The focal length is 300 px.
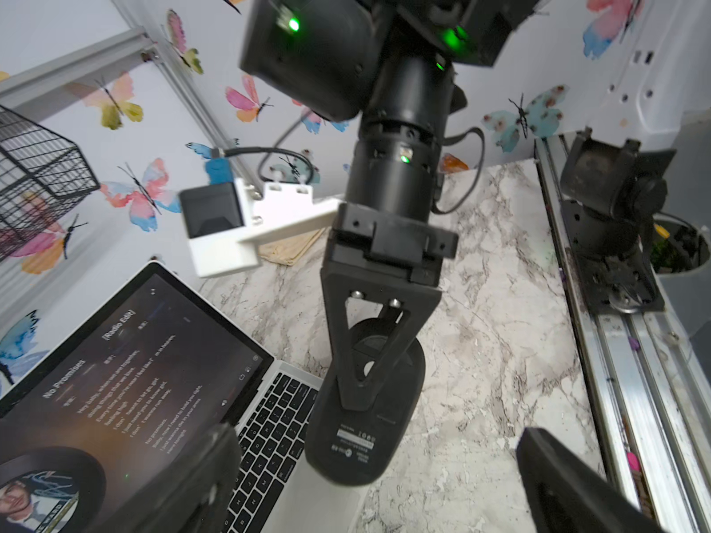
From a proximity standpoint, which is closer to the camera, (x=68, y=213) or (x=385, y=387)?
(x=385, y=387)

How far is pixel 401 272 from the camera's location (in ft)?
0.45

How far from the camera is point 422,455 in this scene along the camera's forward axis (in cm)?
30.8

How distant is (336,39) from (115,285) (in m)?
0.64

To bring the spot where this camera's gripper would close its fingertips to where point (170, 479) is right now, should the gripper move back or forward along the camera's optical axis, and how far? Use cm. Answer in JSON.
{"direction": "back", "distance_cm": 2.0}

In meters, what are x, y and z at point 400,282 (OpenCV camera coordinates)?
(0.021, 0.007, 0.137)

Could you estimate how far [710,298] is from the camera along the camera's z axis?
29.6 cm

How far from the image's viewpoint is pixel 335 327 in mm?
143

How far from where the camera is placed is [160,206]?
2.154 feet

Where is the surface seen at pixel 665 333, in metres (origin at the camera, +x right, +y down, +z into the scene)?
(0.325, 0.066, 0.290)

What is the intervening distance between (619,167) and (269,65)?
328 mm

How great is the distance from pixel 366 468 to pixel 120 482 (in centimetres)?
32.4

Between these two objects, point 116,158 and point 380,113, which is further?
point 116,158

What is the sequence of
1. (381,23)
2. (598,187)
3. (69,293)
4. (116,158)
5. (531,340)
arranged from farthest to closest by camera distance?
1. (116,158)
2. (69,293)
3. (531,340)
4. (598,187)
5. (381,23)

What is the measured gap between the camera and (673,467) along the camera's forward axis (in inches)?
9.04

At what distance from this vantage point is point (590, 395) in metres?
0.30

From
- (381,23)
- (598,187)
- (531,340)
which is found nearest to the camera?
(381,23)

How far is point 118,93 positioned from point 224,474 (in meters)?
0.74

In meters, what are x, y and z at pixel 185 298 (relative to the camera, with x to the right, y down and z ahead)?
(-0.206, 0.037, 0.382)

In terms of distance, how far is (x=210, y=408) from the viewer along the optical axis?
1.280 ft

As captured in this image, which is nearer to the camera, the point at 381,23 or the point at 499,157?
the point at 381,23

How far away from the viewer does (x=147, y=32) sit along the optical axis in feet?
2.05

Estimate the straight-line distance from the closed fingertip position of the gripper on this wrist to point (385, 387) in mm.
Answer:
56

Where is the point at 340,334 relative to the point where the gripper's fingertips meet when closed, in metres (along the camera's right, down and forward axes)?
(-0.013, -0.021, 0.049)

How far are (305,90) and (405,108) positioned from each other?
0.161 ft

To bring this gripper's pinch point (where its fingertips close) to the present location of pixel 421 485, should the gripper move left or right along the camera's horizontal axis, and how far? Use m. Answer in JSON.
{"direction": "right", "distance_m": 0.060}

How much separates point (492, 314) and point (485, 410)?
0.12m
